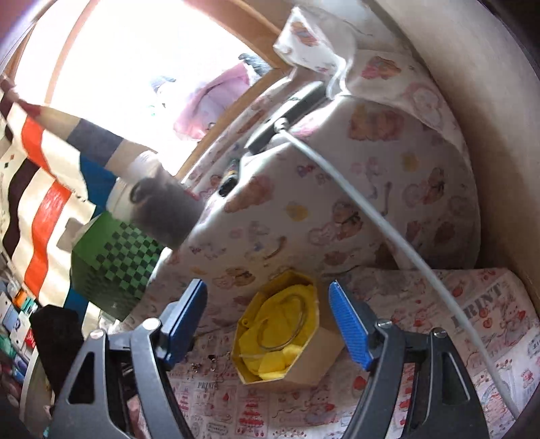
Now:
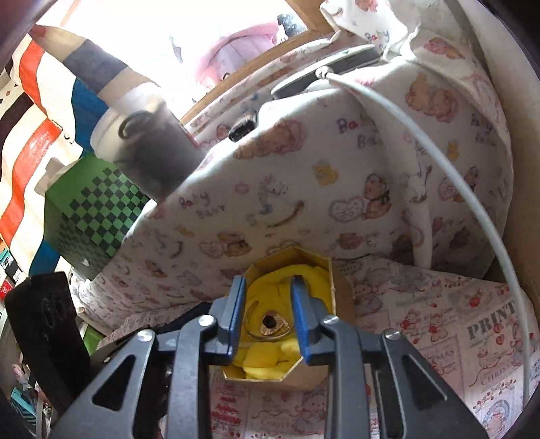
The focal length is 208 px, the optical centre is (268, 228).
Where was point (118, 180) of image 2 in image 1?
[134, 232]
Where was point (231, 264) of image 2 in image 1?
[241, 292]
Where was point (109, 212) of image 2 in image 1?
[132, 261]
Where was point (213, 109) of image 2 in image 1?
[204, 162]
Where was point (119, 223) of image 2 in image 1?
[142, 269]
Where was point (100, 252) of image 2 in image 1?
[129, 296]
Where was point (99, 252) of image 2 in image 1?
[128, 296]
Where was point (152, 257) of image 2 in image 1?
[175, 295]
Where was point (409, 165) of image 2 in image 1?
[362, 191]
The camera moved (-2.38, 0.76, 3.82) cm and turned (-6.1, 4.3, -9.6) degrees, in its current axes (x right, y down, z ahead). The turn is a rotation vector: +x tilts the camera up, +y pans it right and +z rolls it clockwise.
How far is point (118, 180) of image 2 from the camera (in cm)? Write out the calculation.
In image 1: (134, 232)
Lens distortion: too large to triangulate
Depth ≈ 24.7 cm
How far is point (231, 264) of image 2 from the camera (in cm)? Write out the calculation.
In image 1: (241, 292)
Lens distortion: small
Without the rotation = (241, 292) rotated by (6.1, -4.3, 9.6) degrees = (217, 263)
Shift in x = 217 - 231 = -14 px
Pixels from centre = 217 - 268 = -51 px
Depth = (focal length * move right - pixels from centre * move ahead) / shift = (208 * (-2.38) - (-51) * 3.82) / (-14) = (-495.04 - (-194.82)) / (-14) = -300.22 / (-14) = 21.4 cm
